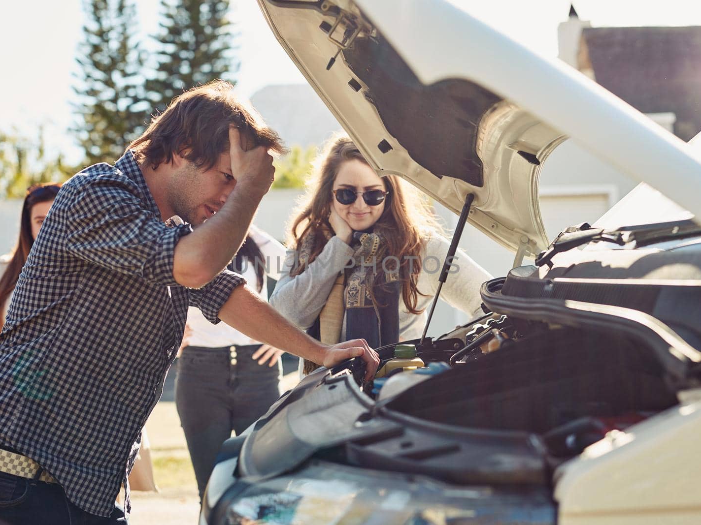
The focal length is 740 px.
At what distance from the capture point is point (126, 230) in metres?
2.01

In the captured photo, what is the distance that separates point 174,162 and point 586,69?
15098 mm

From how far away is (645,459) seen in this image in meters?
1.27

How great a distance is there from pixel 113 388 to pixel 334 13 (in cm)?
130

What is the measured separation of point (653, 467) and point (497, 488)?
0.27 metres

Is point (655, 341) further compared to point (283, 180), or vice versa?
point (283, 180)

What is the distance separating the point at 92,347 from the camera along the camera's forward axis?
2105 mm

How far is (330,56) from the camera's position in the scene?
2572 millimetres

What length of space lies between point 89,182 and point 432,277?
6.15ft

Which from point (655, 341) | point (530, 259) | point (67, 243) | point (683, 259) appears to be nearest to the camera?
point (655, 341)

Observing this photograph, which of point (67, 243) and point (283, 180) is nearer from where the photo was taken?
point (67, 243)

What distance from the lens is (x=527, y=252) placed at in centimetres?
311

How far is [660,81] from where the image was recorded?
15814 mm

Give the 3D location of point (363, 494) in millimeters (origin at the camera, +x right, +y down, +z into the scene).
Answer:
(26, 447, 1419)

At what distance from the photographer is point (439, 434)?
1.52 m

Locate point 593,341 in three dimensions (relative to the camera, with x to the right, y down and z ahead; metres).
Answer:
(0.60, 0.20, 1.84)

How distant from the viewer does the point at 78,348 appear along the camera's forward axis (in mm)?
2087

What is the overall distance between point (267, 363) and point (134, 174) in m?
1.94

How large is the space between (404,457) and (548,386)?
57cm

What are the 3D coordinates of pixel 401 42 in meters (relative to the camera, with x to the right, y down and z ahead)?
(0.11, -0.46, 1.53)

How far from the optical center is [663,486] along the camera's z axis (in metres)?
1.28

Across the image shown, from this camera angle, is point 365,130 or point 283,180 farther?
point 283,180

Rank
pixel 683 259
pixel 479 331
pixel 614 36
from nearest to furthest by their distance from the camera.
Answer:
pixel 683 259 < pixel 479 331 < pixel 614 36
